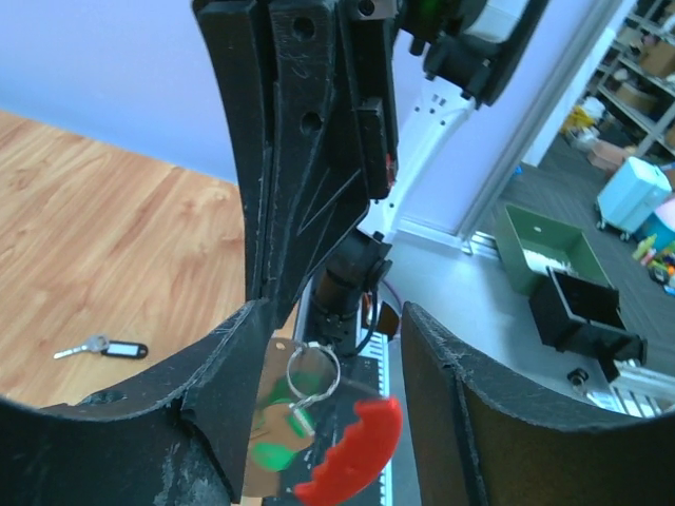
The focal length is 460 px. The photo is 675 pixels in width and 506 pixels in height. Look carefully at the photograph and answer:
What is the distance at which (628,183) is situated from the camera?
3295mm

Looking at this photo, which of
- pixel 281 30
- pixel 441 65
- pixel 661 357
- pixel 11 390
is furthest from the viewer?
pixel 661 357

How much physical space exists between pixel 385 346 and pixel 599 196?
141.94 inches

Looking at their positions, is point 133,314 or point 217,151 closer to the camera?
point 133,314

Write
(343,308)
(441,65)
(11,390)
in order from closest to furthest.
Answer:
(11,390) → (441,65) → (343,308)

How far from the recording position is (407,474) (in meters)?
0.490

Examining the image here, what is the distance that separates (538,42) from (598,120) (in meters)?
4.906

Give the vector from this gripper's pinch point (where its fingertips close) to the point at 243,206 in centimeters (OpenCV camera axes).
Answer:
(-3.5, -3.7, 3.2)

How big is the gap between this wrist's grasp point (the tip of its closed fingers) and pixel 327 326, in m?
0.468

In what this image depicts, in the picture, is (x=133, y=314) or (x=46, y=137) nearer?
(x=133, y=314)

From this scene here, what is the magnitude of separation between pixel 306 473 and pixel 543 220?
735 millimetres

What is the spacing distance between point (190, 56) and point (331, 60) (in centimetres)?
69.0

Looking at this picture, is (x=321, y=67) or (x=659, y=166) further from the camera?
(x=659, y=166)

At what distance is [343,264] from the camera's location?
0.559 meters

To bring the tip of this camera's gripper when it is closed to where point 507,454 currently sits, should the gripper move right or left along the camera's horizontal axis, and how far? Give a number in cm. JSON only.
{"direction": "right", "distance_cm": 2.4}

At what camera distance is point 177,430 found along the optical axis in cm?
6.6

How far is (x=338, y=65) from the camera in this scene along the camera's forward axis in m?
0.170

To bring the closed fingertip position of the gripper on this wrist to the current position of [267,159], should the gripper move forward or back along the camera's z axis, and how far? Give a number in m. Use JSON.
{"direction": "forward", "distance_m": 0.027}

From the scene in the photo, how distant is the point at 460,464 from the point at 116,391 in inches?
2.35

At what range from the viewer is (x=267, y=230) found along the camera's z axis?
17.9 cm

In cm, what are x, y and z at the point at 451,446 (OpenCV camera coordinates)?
(2.1, 3.5, 8.2)

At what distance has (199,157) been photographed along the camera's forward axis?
33.97 inches

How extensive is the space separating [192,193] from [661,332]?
2.772 meters

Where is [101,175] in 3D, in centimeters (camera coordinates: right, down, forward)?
(-37.2, -12.2, 71.4)

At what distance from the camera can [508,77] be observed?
1.674 ft

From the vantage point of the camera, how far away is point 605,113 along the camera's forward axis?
5086 mm

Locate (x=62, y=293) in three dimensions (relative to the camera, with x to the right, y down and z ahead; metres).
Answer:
(-0.321, 0.048, 0.527)
